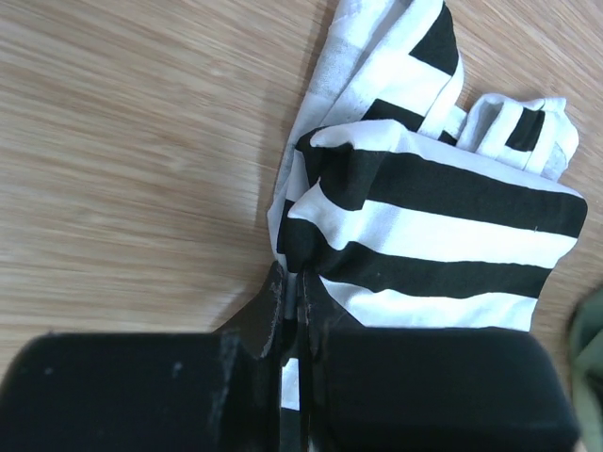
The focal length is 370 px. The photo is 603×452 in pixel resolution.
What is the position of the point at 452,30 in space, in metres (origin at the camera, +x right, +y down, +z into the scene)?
(0.057, -0.075, 0.139)

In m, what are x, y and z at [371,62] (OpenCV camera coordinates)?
(0.024, -0.058, 0.129)

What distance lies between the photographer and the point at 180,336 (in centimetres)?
3.4

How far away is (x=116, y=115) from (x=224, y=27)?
44mm

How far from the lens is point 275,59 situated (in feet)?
0.414

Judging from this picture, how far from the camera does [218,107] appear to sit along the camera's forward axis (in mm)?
123

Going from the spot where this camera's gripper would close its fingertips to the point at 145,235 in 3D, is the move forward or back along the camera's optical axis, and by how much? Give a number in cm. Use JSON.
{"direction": "back", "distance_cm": 2.3}

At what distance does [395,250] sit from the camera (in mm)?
142

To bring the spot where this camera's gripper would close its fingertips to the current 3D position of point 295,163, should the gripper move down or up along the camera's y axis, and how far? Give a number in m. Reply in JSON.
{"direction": "up", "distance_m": 0.042}

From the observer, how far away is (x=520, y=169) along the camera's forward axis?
0.543 feet

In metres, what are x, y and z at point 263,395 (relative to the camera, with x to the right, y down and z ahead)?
(-0.006, 0.024, 0.054)

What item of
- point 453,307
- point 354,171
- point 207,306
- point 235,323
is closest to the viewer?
point 235,323

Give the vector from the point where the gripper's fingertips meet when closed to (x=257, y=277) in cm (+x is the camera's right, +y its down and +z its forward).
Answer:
(-1.5, 0.2, 0.1)

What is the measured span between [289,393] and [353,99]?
12.4 cm

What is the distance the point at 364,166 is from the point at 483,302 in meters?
0.104

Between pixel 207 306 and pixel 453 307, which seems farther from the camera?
pixel 453 307

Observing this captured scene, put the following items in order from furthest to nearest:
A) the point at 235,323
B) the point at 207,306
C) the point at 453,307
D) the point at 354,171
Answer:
the point at 453,307
the point at 207,306
the point at 354,171
the point at 235,323

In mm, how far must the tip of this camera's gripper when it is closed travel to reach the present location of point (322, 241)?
22

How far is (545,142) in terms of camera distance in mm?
173

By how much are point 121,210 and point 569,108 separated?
22.5cm

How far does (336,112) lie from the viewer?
0.439 feet

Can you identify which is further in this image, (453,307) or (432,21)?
(453,307)

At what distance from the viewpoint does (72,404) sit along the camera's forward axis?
0.098 ft

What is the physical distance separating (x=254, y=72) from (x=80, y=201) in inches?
2.77

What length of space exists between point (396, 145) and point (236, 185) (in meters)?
0.060

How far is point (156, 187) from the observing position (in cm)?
12.3
